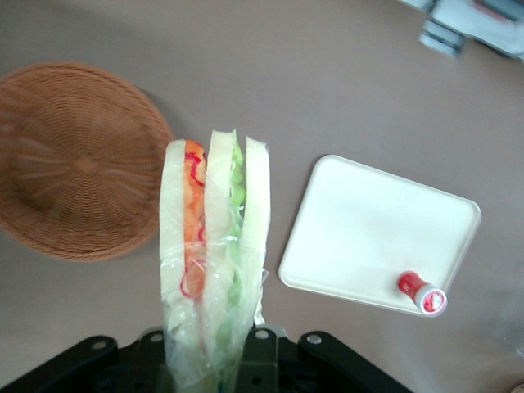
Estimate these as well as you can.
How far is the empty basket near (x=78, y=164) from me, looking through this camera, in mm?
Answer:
Approx. 503 mm
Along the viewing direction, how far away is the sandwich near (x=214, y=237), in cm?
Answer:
Approx. 11.7 cm
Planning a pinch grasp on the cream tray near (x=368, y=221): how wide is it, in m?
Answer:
Approx. 0.271 m
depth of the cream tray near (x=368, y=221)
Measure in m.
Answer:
Approx. 0.624 m
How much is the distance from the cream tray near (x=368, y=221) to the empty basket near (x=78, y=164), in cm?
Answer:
Approx. 52.6 cm
